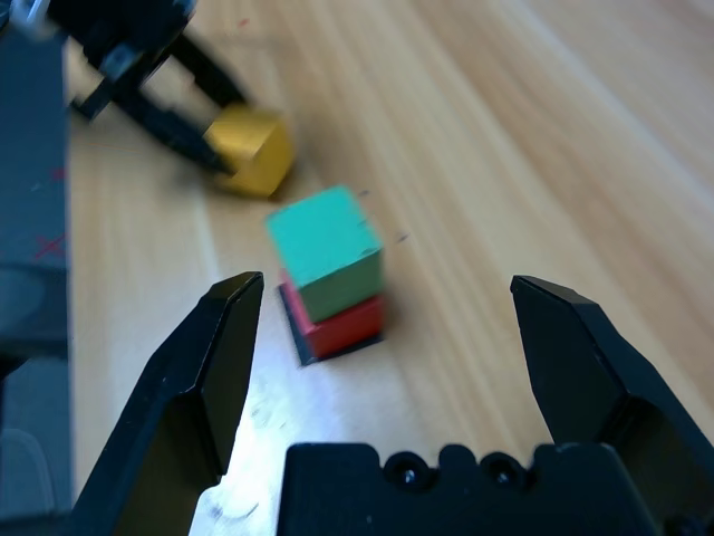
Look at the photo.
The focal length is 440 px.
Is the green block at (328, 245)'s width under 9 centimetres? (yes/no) Yes
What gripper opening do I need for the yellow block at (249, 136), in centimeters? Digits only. 5.9
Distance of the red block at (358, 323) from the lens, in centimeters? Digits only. 22.9
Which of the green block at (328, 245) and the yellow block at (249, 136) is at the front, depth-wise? green block
